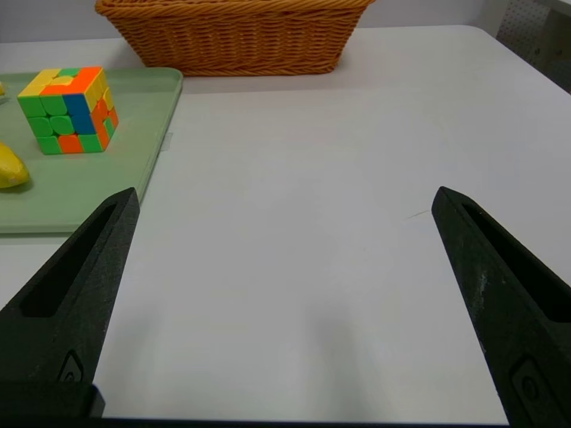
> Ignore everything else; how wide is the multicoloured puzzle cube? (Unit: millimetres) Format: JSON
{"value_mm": 74}
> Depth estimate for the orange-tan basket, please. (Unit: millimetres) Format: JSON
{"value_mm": 413}
